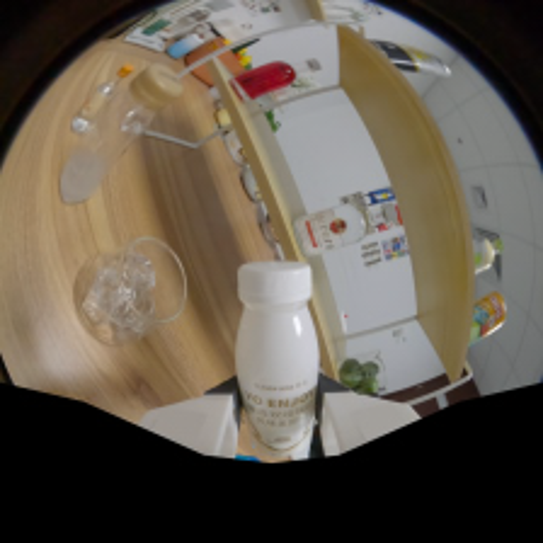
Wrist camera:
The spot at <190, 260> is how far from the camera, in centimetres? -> approx. 28.6 centimetres
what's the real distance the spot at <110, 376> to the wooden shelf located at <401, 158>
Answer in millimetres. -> approx. 402 millimetres
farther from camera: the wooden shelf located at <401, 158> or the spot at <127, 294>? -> the wooden shelf located at <401, 158>
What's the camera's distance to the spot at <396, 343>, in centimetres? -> approx. 208.0 centimetres
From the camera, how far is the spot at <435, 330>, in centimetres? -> approx. 24.8 centimetres
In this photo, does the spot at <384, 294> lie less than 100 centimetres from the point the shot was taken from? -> no
